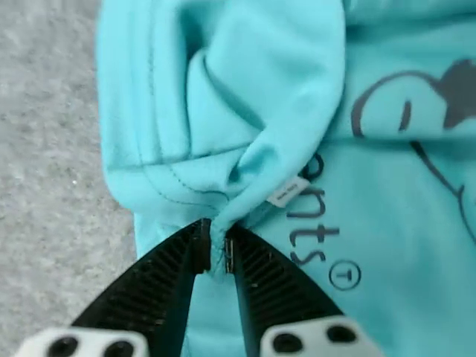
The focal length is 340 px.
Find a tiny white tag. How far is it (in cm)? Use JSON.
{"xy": [296, 185], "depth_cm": 11.3}
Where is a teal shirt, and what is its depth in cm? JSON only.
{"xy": [230, 98], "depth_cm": 11.2}
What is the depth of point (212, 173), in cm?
11.2
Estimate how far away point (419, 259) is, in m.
0.12
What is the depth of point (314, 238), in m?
0.12
